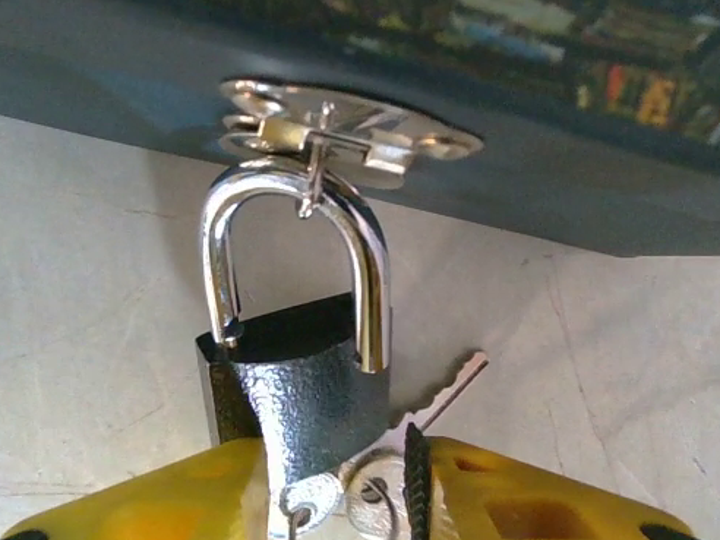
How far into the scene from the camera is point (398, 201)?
0.363 ft

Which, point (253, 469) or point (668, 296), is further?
point (668, 296)

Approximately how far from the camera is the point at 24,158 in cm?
10.0

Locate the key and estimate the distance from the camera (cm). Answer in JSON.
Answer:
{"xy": [327, 493], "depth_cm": 11.1}

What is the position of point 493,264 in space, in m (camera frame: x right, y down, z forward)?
(0.028, -0.001, 0.121)

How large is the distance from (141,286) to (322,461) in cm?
4.6

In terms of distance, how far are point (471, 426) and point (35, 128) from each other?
0.337ft

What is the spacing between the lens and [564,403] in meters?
0.126

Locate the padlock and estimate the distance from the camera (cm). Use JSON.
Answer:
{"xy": [302, 391], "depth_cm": 8.8}

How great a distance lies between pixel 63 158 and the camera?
0.101 metres

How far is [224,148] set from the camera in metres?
0.089

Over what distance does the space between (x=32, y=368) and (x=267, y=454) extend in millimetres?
48

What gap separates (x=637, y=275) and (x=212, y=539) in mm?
106

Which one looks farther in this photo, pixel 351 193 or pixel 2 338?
pixel 2 338

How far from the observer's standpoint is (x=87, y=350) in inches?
4.07

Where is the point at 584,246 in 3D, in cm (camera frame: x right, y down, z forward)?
(4.6, -0.5, 12.1)

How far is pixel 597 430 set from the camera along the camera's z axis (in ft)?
0.420

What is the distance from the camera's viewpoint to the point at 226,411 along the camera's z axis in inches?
3.43

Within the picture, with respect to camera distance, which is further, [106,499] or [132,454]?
[132,454]
